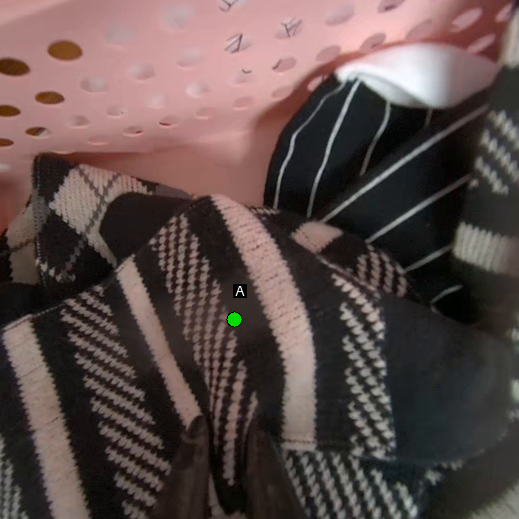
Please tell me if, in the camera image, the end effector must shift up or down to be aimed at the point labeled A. In the camera picture, the jaws need to travel toward the point labeled A by going up.
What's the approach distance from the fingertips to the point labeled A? The forward distance from the fingertips along the tool axis to the point labeled A is 8 millimetres.
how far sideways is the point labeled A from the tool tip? The lateral shift required before the jaws line up with the point labeled A is 1 millimetre to the right.
